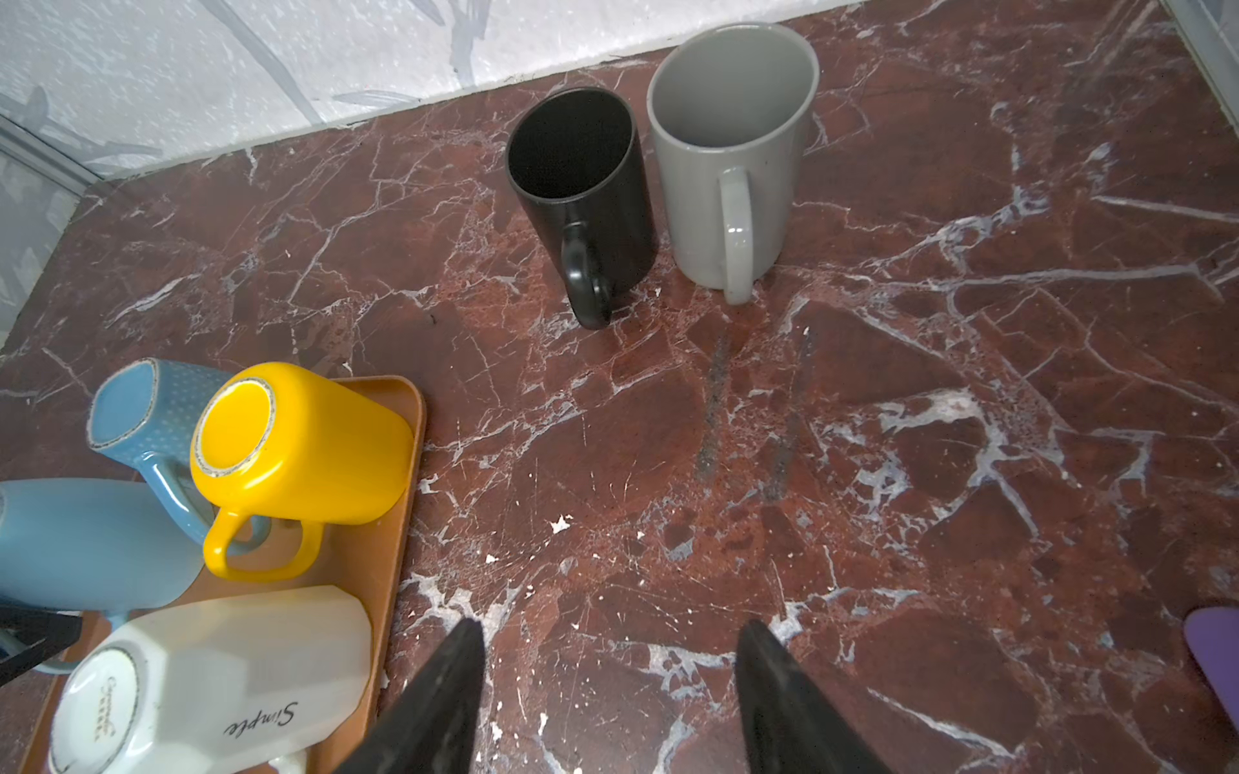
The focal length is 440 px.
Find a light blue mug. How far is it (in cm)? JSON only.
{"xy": [92, 546], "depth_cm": 27.0}
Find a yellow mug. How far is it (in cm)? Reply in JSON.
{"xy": [303, 453], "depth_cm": 23.7}
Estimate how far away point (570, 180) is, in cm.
30.2
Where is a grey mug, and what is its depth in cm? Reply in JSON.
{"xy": [733, 87], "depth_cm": 24.4}
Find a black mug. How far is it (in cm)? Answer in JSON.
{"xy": [574, 165], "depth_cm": 29.6}
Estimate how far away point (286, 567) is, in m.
0.279
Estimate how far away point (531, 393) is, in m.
0.314
